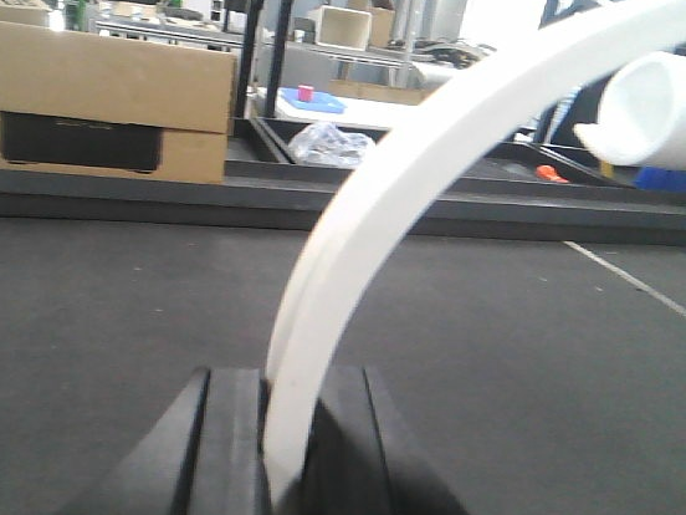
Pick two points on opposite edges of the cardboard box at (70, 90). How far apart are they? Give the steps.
Physical size ≈ 21.4 cm
Edges: (62, 172), (76, 32)
Apparent size = √((76 − 62)² + (172 − 32)²) = 141 px
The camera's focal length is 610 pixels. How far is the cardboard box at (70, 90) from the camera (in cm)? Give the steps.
Distance = focal length × physical size / apparent size = 610 × 21.4 / 141 = 92.6 cm
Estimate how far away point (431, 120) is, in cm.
8.9
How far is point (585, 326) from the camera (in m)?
0.926
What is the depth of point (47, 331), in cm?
70.6
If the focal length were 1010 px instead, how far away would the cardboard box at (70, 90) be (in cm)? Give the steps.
Distance = focal length × physical size / apparent size = 1010 × 21.4 / 141 = 153.3 cm
